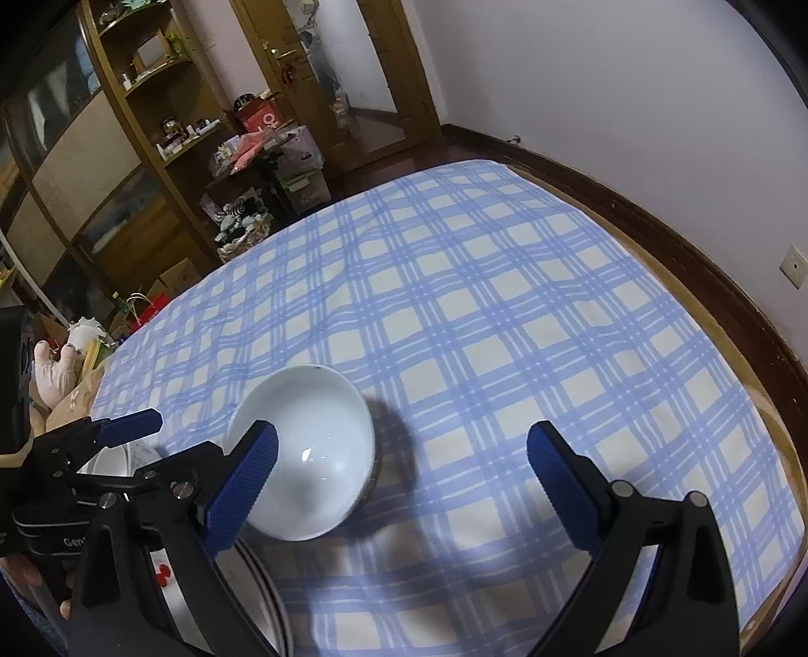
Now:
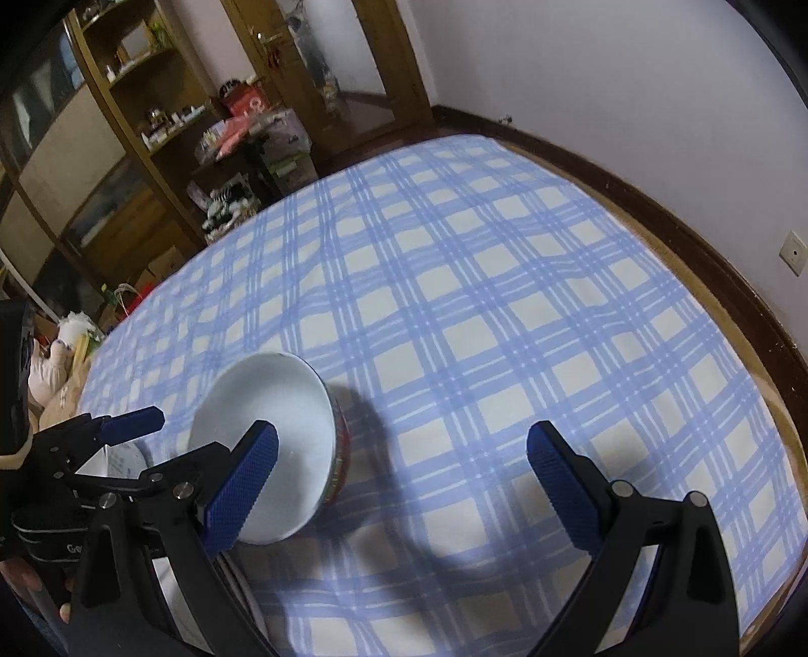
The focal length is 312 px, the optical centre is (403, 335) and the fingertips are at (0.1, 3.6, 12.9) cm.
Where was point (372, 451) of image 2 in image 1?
[400, 457]
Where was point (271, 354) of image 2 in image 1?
[308, 367]
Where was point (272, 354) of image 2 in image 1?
[309, 367]
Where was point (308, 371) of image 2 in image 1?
[345, 383]
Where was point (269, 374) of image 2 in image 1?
[306, 385]
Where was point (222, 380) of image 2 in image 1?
[258, 390]
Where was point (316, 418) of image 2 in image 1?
[351, 426]
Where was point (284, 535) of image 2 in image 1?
[316, 534]
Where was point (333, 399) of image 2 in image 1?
[370, 410]
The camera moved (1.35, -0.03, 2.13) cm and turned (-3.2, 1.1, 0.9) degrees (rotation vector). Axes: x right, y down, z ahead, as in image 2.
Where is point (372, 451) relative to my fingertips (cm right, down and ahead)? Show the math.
In image 1: (400, 457)
Lens distortion: small
Corrected for the turn = (400, 457) rotated by (3.2, -1.1, -0.9) degrees = (396, 437)
Disparity in x = 396 − 372 = 24 px
Pixels from centre = 396 − 403 = -7 px
Depth = (focal length × move right − pixels from centre × move ahead) / disparity = (312 × 1.35 − (-7) × 2.13) / 24 = (421.2 − (-14.91)) / 24 = 436.11 / 24 = 18.2 cm
Right of the camera ≈ -1.9 cm
Down from the camera ≈ 7.1 cm
Offset = (right, down, depth) − fingertips = (-1.9, 7.1, 18.2) − (0.1, 3.6, 12.9) = (-2.0, 3.5, 5.3) cm
Would the fingertips close on that exact spot? no
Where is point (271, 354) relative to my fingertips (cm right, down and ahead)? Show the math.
In image 1: (308, 367)
Lens distortion: too large to triangulate
Depth ≈ 17.0 cm
Right of the camera ≈ -7.6 cm
Down from the camera ≈ 1.1 cm
Offset = (right, down, depth) − fingertips = (-7.6, 1.1, 17.0) − (0.1, 3.6, 12.9) = (-7.7, -2.5, 4.1) cm
Would the fingertips close on that exact spot? no
